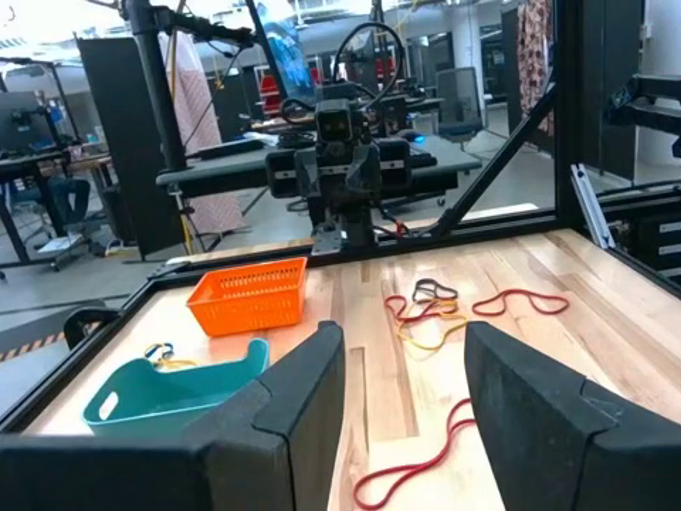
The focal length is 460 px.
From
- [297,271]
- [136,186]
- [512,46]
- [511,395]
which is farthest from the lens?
[512,46]

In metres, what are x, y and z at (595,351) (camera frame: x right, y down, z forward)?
(0.252, 0.095, 0.439)

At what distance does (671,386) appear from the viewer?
0.373m

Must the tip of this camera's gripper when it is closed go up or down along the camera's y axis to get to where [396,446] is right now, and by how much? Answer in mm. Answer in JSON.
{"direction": "down", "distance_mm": 136}

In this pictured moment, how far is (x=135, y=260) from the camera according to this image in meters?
4.000

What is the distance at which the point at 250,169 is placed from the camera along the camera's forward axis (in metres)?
1.126

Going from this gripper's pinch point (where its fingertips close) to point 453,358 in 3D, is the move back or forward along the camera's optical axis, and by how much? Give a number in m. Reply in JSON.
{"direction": "forward", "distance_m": 0.364}

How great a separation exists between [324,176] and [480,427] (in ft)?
1.763

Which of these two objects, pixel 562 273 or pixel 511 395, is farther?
pixel 562 273

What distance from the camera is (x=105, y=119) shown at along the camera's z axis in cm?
344.6

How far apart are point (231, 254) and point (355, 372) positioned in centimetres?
51.7

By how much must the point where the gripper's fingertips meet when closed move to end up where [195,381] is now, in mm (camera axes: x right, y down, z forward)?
(-163, 108, 364)

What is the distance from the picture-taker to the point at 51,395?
1.759 ft

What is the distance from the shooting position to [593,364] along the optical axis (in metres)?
0.421

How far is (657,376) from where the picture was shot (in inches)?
15.27

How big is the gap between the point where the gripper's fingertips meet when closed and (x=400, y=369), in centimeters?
37.8

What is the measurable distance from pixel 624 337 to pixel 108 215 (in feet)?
14.592

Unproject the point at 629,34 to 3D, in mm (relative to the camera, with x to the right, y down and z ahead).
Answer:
(2086, -1595, 3198)

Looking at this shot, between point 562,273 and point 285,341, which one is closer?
point 285,341

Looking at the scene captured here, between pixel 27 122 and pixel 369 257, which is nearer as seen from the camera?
pixel 369 257

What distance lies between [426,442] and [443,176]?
83.3 centimetres

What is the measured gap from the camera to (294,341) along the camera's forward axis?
56.4 centimetres

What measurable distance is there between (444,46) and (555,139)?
14.002ft

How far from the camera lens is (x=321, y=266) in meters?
0.795

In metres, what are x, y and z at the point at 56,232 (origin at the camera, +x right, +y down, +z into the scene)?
(-2.669, -0.219, 4.437)

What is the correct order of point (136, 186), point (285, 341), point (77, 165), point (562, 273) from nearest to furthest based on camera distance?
point (285, 341)
point (562, 273)
point (136, 186)
point (77, 165)

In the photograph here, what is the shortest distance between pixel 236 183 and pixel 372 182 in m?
0.640
